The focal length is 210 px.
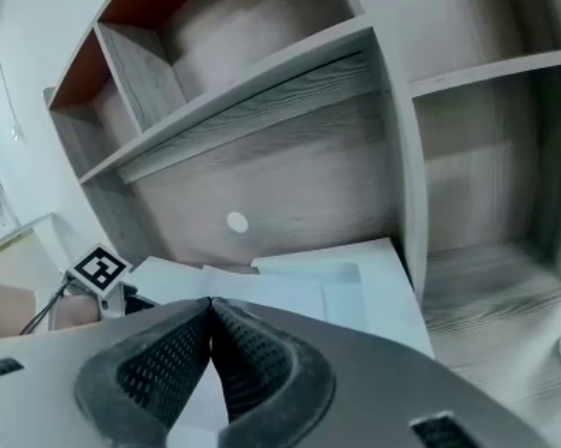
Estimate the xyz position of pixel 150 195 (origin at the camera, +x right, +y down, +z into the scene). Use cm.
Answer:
(-33.4, -6.9, 48.1)

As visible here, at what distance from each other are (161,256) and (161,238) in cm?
6.6

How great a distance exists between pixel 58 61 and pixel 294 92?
755mm

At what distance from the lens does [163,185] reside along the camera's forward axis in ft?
1.476

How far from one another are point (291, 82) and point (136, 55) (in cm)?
25.6

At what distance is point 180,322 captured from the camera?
81mm

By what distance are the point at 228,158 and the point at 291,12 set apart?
0.863ft

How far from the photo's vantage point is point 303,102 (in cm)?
28.5

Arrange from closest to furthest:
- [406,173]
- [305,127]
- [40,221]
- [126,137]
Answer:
[406,173] → [305,127] → [126,137] → [40,221]

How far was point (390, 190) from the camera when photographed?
0.330 meters

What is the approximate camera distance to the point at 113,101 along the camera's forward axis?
0.360 m

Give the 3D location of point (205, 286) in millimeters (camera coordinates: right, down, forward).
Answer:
(-149, 133, 420)

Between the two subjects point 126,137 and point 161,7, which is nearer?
point 161,7

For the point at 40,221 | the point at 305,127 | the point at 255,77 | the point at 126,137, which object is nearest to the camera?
the point at 255,77

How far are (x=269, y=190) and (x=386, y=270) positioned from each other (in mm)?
225

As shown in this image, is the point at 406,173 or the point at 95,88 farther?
the point at 95,88

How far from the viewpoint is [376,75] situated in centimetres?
21.3

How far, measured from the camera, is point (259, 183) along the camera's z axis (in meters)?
0.384

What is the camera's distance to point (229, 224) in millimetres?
454

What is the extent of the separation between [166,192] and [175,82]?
26.0cm

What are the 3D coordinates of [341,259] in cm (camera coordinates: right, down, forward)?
(9.6, 5.5, 34.7)

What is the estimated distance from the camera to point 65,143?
12.46 inches
